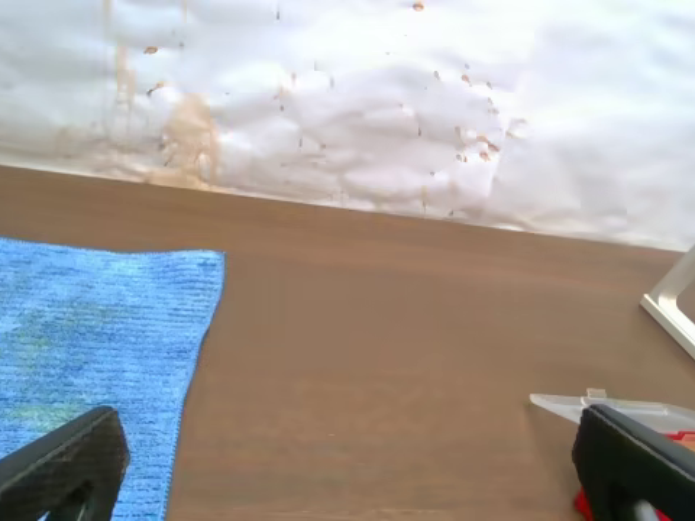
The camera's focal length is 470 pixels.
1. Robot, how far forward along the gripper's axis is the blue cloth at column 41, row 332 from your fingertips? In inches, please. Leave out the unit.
7.7
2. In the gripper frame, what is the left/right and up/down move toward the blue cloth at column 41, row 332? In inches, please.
left by 9.0 / down by 4.8
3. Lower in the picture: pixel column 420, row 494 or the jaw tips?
pixel column 420, row 494
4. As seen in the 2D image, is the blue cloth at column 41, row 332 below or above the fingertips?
above
